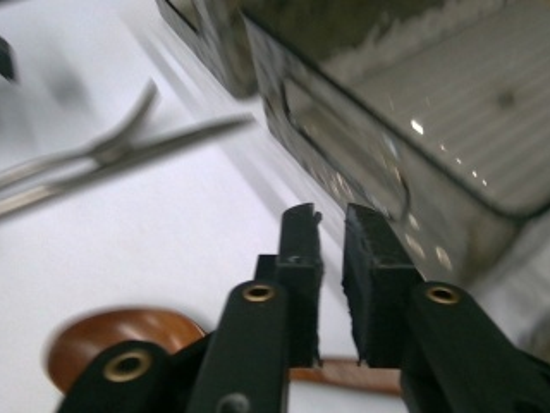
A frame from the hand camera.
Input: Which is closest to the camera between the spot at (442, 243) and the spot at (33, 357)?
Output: Measured from the camera, the closer of the spot at (442, 243) and the spot at (33, 357) is the spot at (442, 243).
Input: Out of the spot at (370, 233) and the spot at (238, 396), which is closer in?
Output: Looking at the spot at (370, 233) and the spot at (238, 396), the camera sits closer to the spot at (238, 396).
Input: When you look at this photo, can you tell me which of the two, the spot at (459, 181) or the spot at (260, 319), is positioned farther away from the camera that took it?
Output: Of the spot at (459, 181) and the spot at (260, 319), the one with the larger depth is the spot at (459, 181).
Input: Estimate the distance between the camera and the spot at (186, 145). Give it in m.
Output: The depth at the spot at (186, 145) is 0.234 meters.
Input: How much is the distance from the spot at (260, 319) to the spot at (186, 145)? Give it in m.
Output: The straight-line distance between the spot at (260, 319) and the spot at (186, 145) is 0.189 meters.
